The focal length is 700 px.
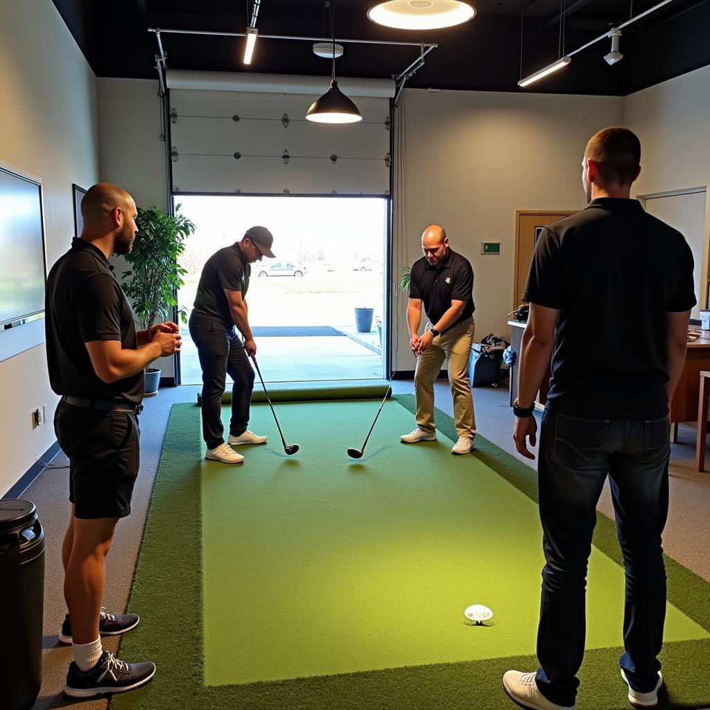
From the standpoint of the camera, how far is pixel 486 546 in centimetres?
351

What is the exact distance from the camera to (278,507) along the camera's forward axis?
159 inches

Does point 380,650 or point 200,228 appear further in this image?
point 200,228

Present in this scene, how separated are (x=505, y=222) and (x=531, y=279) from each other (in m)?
7.03

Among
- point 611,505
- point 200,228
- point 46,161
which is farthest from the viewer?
point 200,228

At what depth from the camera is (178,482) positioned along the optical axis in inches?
177

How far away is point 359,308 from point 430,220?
4105 millimetres

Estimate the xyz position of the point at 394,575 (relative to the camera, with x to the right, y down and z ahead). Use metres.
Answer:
(0.18, 1.00, 3.17)

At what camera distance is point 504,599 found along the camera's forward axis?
116 inches

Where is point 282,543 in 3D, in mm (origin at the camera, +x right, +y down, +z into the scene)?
(-367, 955, 3543)

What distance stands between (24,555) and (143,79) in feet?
22.6

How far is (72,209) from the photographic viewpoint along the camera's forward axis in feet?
20.4

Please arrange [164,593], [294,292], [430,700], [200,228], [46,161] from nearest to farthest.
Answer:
[430,700] → [164,593] → [46,161] → [200,228] → [294,292]

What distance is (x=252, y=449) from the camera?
5258 mm

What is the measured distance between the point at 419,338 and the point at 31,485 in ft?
9.41

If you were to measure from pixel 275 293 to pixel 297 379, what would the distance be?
10.0 feet

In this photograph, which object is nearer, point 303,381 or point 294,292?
point 303,381

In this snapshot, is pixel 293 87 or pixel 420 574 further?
pixel 293 87

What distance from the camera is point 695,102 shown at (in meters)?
7.62

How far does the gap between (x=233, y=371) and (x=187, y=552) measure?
1.85 m

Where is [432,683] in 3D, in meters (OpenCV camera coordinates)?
(0.26, 1.10, 2.33)

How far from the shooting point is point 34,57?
16.0 ft

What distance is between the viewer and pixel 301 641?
2.61 m
